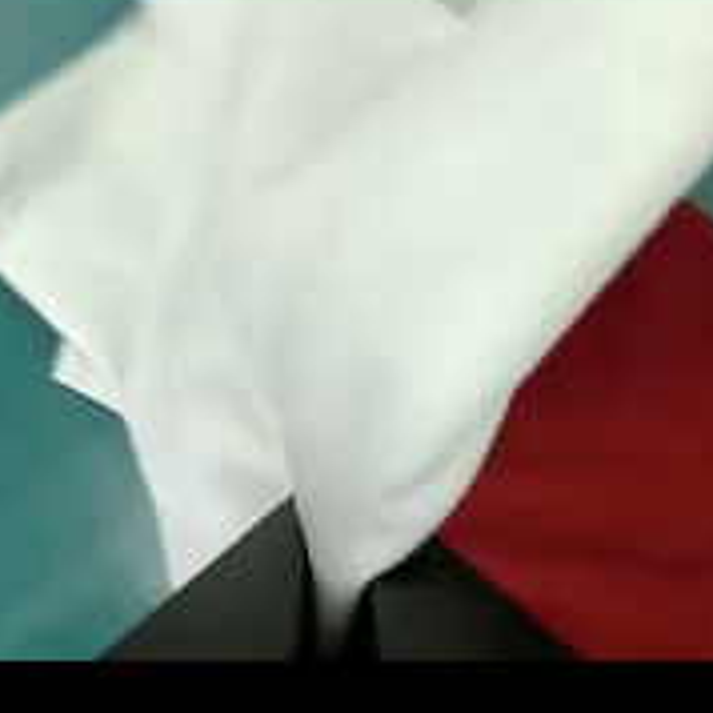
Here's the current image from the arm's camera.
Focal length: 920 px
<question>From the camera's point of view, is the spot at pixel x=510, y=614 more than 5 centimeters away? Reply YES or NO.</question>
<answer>YES</answer>
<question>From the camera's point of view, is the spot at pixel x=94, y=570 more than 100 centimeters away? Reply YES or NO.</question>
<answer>NO</answer>
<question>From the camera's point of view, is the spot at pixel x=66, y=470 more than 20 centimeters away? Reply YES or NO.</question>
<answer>YES</answer>
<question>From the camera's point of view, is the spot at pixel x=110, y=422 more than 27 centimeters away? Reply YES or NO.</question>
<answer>YES</answer>
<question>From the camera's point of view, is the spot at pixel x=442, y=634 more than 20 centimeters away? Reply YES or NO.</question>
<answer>NO</answer>
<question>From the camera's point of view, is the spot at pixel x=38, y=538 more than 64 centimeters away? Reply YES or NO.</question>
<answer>NO</answer>
